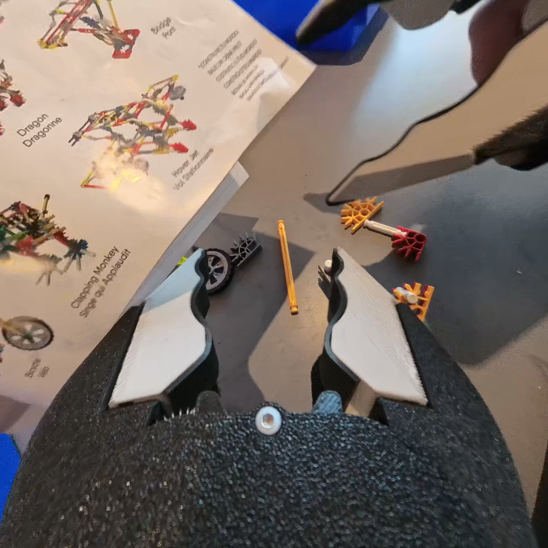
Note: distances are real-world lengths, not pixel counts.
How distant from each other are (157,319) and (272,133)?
0.255 metres

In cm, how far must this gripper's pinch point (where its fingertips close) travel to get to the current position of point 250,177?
12.8

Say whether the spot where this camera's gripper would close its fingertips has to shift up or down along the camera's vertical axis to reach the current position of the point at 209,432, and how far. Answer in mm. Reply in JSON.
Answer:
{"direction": "down", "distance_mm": 49}

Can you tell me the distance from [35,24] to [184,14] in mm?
53

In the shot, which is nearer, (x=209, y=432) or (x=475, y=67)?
(x=209, y=432)

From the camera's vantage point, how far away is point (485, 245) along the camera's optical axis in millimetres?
168

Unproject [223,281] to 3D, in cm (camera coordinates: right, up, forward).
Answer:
(-4.3, -0.7, 19.3)

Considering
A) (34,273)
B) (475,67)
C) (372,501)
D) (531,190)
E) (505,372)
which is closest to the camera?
(372,501)

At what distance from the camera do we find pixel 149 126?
0.088m

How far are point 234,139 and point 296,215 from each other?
12.2cm

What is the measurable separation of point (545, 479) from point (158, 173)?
23.5cm

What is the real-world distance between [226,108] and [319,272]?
0.126 meters

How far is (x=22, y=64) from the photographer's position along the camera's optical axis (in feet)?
0.257

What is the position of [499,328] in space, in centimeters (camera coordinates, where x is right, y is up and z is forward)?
(14.4, -3.5, 14.7)

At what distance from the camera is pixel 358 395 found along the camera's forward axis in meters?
0.065

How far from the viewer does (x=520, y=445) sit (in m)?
0.125

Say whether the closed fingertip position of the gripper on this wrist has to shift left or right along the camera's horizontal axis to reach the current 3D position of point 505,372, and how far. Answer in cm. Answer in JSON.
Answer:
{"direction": "right", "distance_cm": 13.9}

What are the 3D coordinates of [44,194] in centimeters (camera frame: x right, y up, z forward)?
(-7.6, 2.6, 7.6)

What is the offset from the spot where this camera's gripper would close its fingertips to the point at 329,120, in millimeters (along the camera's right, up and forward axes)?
(61, 153, 100)

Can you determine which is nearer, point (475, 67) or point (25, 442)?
point (475, 67)

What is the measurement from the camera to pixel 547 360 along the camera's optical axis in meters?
0.136

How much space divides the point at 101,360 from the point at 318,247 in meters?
0.162

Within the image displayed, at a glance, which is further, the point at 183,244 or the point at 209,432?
the point at 183,244

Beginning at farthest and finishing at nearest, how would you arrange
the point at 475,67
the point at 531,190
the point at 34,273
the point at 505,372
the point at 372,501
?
the point at 531,190, the point at 505,372, the point at 475,67, the point at 34,273, the point at 372,501

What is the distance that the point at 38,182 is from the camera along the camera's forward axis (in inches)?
3.00

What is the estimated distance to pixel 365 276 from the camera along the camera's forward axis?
10.5 cm

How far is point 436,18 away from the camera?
12.4 cm
